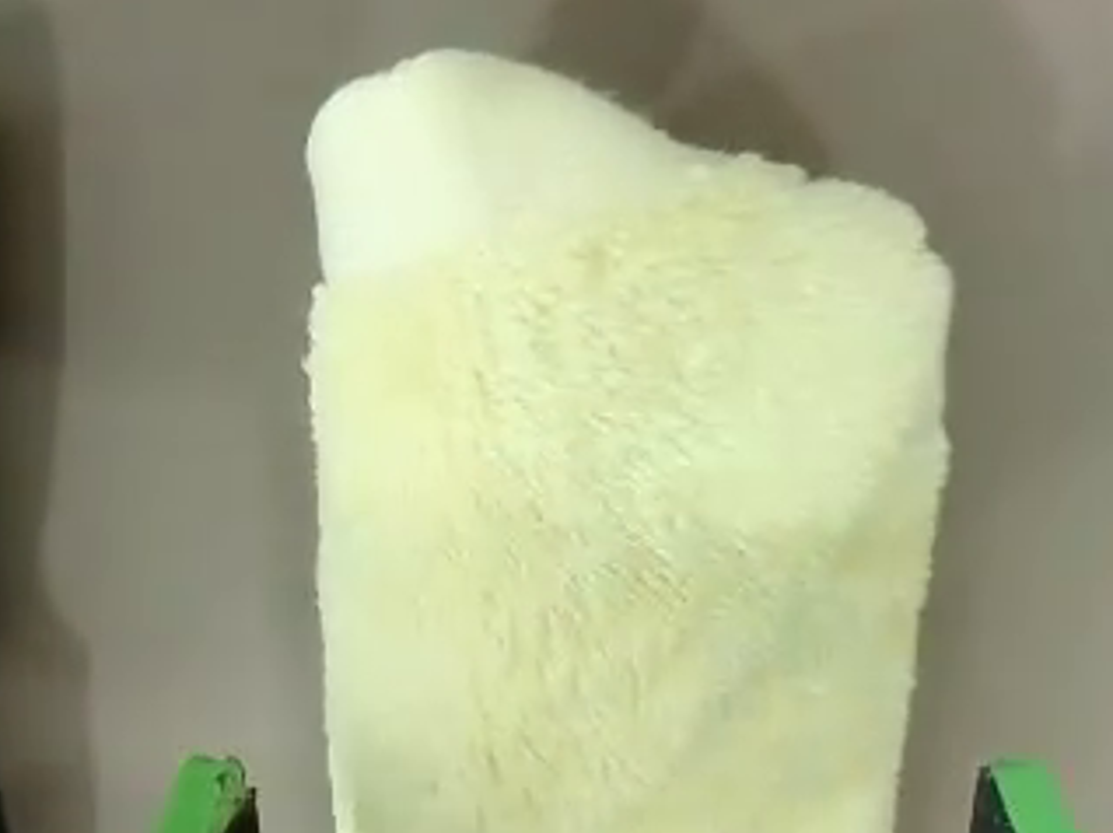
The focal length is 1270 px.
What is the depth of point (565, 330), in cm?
12.0
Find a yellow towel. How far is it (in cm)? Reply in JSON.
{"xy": [624, 582], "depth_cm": 12.8}
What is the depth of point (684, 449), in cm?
12.4
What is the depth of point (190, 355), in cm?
21.5
